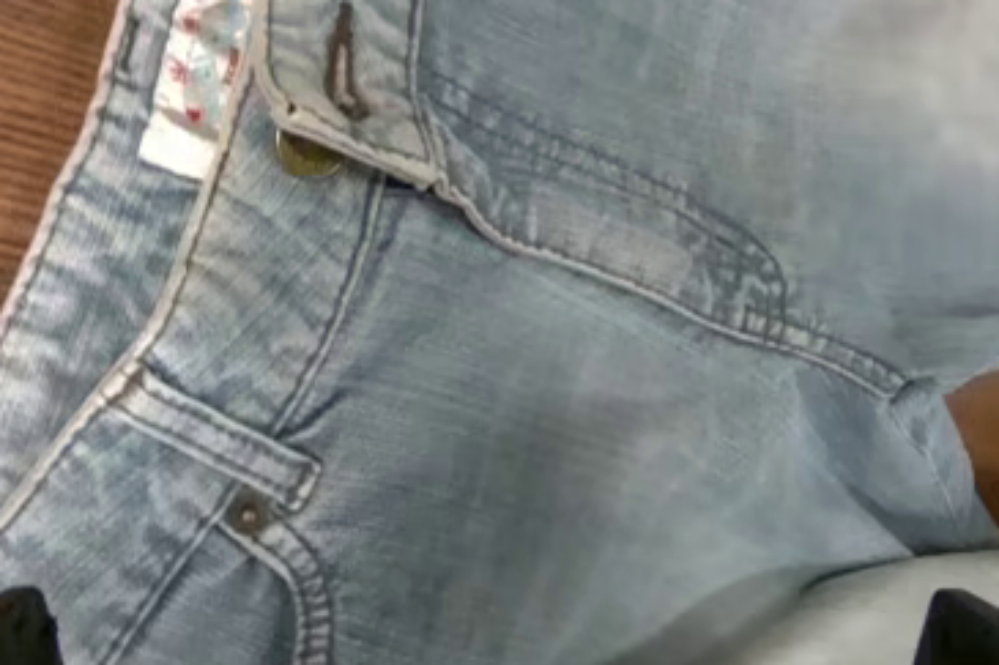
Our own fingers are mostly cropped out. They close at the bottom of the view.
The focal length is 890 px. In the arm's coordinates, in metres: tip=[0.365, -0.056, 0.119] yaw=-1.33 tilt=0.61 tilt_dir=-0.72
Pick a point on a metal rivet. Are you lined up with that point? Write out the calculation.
Metal rivet: at (247, 518)
Spot straight below the gripper: (211, 402)
Error right in the image: about 0.008 m
Error up in the image: about -0.030 m
Image right, in the arm's axes = (cos(yaw), sin(yaw)) = (cos(-1.33), sin(-1.33)) = (0.238, -0.971)
Image up, in the arm's axes = (-sin(yaw), cos(yaw)) = (0.971, 0.238)
Move = error right * image right + error up * image up = 0.008 * (0.238, -0.971) + (-0.030) * (0.971, 0.238) = (-0.027, -0.015) m
New position = tip + move = (0.365, -0.056) + (-0.027, -0.015) = (0.338, -0.071) m
Length of the move = sqrt((-0.027)^2 + (-0.015)^2) = 0.031 m
Lined up (within 0.02 m)? 0.031 >= 0.02, so no
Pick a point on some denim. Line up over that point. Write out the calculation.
Denim: at (452, 452)
Spot straight below the gripper: (211, 402)
Error right in the image: about 0.066 m
Error up in the image: about -0.021 m
Image right, in the arm's axes = (cos(yaw), sin(yaw)) = (cos(-1.33), sin(-1.33)) = (0.238, -0.971)
Image up, in the arm's axes = (-sin(yaw), cos(yaw)) = (0.971, 0.238)
Move = error right * image right + error up * image up = 0.066 * (0.238, -0.971) + (-0.021) * (0.971, 0.238) = (-0.005, -0.069) m
New position = tip + move = (0.365, -0.056) + (-0.005, -0.069) = (0.360, -0.125) m
Length of the move = sqrt((-0.005)^2 + (-0.069)^2) = 0.069 m
Lined up before the move (within 0.02 m)? 0.069 >= 0.02, so no
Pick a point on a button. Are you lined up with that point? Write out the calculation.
Button: at (307, 157)
Spot straight below the gripper: (211, 402)
Error right in the image: about 0.022 m
Error up in the image: about 0.057 m
Image right, in the arm's axes = (cos(yaw), sin(yaw)) = (cos(-1.33), sin(-1.33)) = (0.238, -0.971)
Image up, in the arm's axes = (-sin(yaw), cos(yaw)) = (0.971, 0.238)
Move = error right * image right + error up * image up = 0.022 * (0.238, -0.971) + 0.057 * (0.971, 0.238) = (0.061, -0.008) m
New position = tip + move = (0.365, -0.056) + (0.061, -0.008) = (0.426, -0.064) m
Length of the move = sqrt(0.061^2 + (-0.008)^2) = 0.062 m
Lined up (within 0.02 m)? 0.062 >= 0.02, so no
